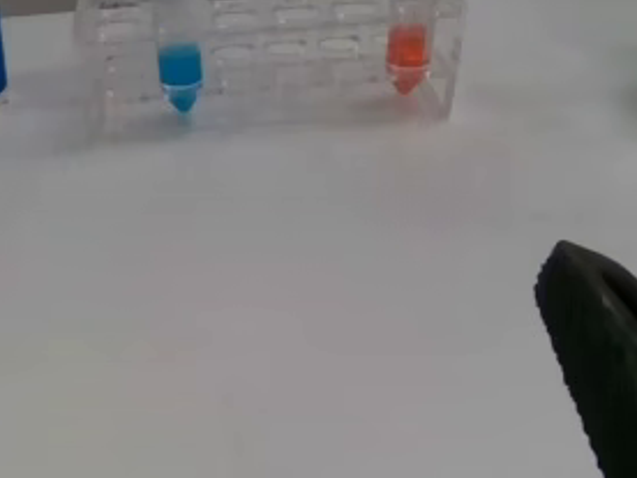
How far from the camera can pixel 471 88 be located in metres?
0.54

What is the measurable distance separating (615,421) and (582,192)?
360 mm

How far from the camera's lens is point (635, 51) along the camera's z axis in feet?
1.95

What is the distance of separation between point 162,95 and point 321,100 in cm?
10.4

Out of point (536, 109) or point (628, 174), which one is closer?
point (628, 174)

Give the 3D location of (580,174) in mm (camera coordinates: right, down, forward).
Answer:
(145, -36, 460)

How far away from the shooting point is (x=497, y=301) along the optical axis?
368 millimetres

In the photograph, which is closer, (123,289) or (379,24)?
(123,289)

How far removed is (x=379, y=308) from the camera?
14.16 inches

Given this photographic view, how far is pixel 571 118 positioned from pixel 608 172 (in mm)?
63

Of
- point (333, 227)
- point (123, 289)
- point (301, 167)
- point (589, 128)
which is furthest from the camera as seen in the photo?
point (589, 128)

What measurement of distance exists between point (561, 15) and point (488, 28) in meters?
0.07

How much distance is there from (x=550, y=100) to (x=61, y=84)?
342 mm

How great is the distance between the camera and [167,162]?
18.00 inches

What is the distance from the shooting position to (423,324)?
1.157 feet

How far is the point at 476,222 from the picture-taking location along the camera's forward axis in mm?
418

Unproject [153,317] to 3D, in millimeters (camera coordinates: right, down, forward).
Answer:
(-78, 37, 347)

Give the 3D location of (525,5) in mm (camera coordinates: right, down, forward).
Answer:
(165, -190, 666)

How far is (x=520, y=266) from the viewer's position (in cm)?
39.0

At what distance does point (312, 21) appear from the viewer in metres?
0.47

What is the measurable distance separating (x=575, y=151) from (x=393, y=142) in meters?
0.11

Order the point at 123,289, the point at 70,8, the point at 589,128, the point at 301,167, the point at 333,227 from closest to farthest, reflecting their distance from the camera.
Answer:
the point at 123,289
the point at 333,227
the point at 301,167
the point at 589,128
the point at 70,8

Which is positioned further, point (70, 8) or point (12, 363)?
point (70, 8)
